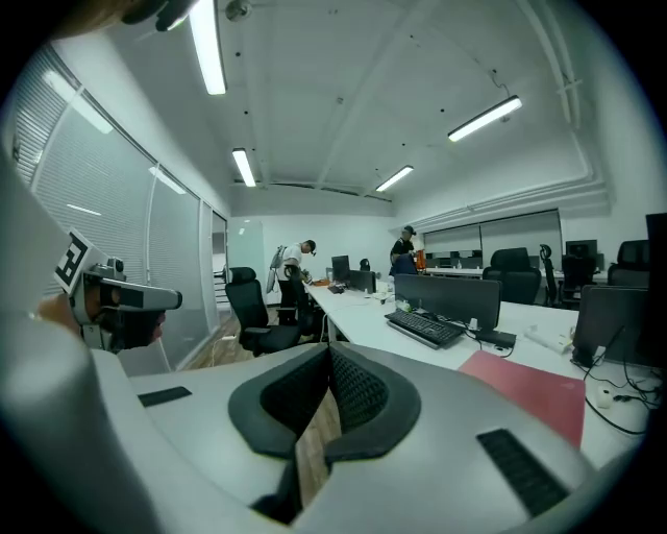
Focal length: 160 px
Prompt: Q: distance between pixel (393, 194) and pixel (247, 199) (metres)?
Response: 4.62

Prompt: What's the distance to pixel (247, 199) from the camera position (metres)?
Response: 3.79

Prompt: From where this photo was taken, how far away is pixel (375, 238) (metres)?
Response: 4.86

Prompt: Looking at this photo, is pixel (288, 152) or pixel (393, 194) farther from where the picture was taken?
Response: pixel (393, 194)

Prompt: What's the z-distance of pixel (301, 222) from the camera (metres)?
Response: 4.22

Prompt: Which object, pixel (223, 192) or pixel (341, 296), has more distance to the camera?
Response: pixel (223, 192)

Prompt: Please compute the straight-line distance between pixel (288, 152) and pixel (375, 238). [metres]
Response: 3.42

